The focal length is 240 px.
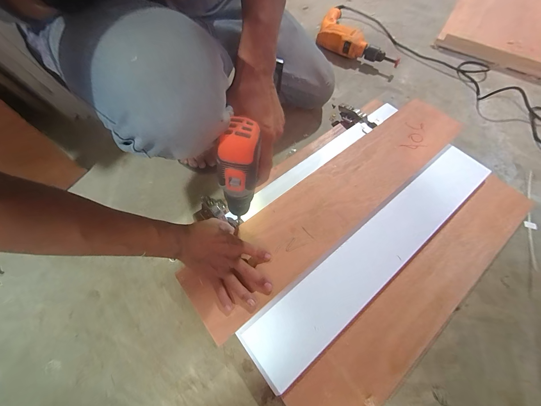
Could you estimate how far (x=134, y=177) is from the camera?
557 millimetres

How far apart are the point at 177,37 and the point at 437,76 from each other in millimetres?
881

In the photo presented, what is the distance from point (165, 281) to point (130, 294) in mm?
64

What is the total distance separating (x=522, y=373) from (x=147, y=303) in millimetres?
648

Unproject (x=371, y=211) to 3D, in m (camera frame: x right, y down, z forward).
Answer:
(0.198, 0.016, 0.459)

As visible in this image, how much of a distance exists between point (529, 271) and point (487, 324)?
0.494 ft

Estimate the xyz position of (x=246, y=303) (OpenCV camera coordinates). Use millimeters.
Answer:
(-38, 162, 377)

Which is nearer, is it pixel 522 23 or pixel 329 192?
pixel 329 192

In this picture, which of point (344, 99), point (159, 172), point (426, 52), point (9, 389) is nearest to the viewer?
point (9, 389)

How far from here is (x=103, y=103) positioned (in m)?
0.203

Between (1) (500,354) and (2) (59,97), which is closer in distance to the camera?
(1) (500,354)

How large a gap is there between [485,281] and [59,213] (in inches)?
26.97

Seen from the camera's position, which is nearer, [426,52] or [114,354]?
[114,354]

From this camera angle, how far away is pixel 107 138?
64.5cm

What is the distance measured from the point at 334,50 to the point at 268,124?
25.75 inches

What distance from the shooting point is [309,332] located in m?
0.383

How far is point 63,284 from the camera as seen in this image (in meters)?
0.447

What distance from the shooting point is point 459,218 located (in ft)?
1.612

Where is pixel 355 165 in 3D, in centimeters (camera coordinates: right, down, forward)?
(18.2, -8.1, 50.4)

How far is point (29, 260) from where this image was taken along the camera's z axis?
0.462 meters

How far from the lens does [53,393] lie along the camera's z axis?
36.8 cm

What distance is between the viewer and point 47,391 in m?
0.369

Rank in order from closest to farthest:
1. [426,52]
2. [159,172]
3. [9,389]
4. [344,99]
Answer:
1. [9,389]
2. [159,172]
3. [344,99]
4. [426,52]
